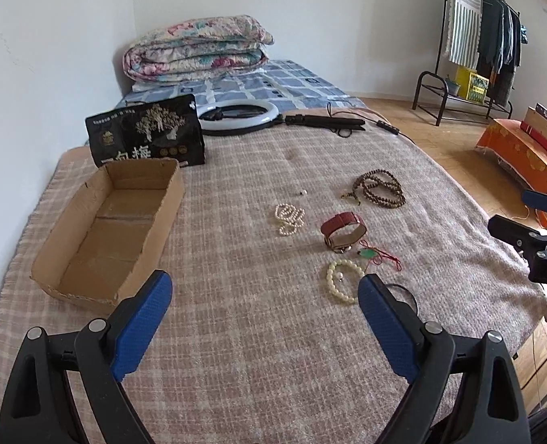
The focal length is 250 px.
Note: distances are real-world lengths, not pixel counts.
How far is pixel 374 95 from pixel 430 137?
730 millimetres

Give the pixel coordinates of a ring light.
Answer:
(239,114)

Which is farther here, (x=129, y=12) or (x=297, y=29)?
(x=297, y=29)

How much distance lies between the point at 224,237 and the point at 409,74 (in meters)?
2.329

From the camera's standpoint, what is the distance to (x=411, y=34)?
1.437 metres

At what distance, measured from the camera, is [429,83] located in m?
1.612

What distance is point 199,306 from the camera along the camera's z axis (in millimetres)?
277

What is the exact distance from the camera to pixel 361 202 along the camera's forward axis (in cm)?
40.5

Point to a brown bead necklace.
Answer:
(378, 188)

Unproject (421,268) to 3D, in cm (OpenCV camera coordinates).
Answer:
(21.5, 7.0, 31.2)

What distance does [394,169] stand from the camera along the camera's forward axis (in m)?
0.481

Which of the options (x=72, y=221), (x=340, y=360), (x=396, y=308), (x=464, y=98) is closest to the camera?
(x=396, y=308)

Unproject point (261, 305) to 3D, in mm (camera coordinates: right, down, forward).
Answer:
(-13, 98, 281)

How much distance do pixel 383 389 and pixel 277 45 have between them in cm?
184.7

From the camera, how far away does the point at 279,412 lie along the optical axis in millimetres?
195

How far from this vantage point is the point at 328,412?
0.194m

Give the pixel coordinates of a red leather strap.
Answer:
(343,229)

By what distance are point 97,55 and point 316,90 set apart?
951mm

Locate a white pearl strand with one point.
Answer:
[288, 217]

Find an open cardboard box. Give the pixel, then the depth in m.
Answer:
(112,229), 0.343 m

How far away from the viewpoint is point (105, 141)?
15.50 inches

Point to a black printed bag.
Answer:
(146, 133)

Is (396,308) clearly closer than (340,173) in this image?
Yes
